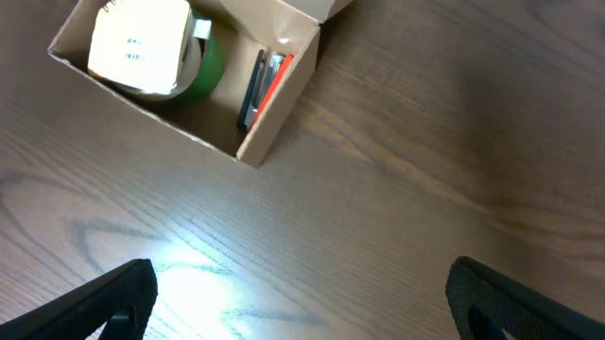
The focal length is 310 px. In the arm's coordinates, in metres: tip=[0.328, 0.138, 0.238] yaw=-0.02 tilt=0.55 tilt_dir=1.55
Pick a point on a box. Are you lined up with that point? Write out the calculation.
Box: pixel (255, 24)
Spot straight below the gripper: (300, 227)
Offset right in the image ≈ -0.048 m
Offset up in the image ≈ 0.210 m
Image right, in the arm's axes = (cos(yaw), sin(yaw)) = (cos(-0.02), sin(-0.02)) = (1.000, -0.020)
Image up, in the arm's axes = (-sin(yaw), cos(yaw)) = (0.020, 1.000)
Move = offset right * image right + offset up * image up = -0.048 * (1.000, -0.020) + 0.210 * (0.020, 1.000) = (-0.044, 0.211) m
Goal = tip + move = (0.328, 0.138) + (-0.044, 0.211) = (0.284, 0.349) m
Distance to move = sqrt((-0.044)^2 + 0.211^2) = 0.216 m
Lined up (within 0.02 m)? 0.216 >= 0.02, so no
